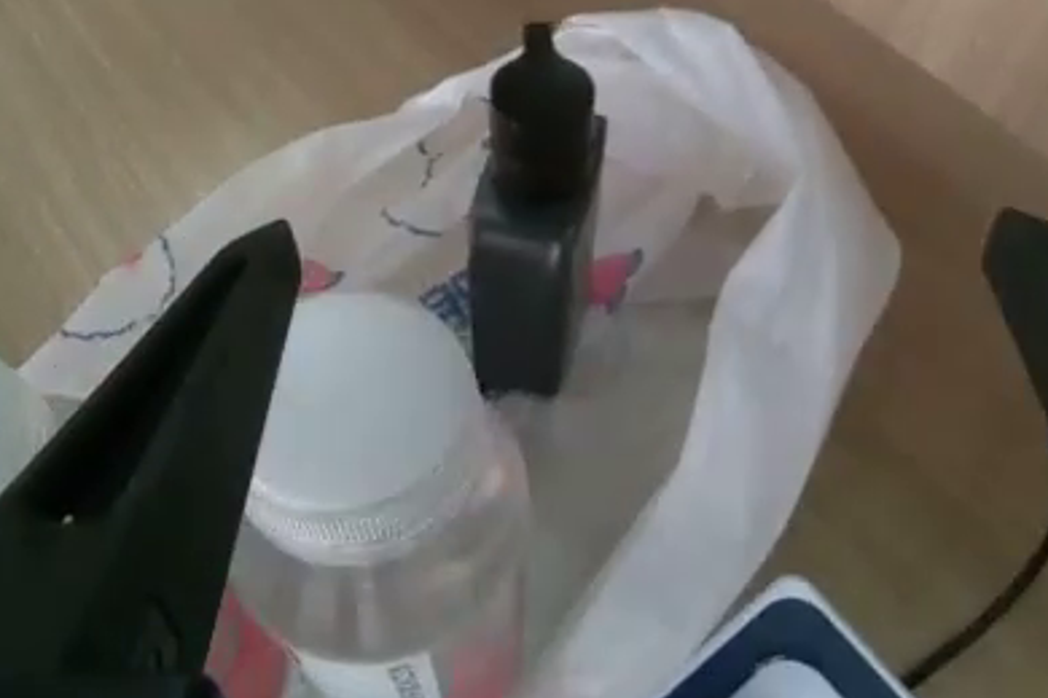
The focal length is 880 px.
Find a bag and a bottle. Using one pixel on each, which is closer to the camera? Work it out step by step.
Bag: pixel (659, 557), depth ≈ 23.1 cm
Bottle: pixel (533, 208), depth ≈ 27.3 cm
Depths: 23.1 < 27.3
Closer to the camera: bag
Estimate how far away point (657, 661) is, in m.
0.230
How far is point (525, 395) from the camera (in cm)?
34.3
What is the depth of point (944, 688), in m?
0.294
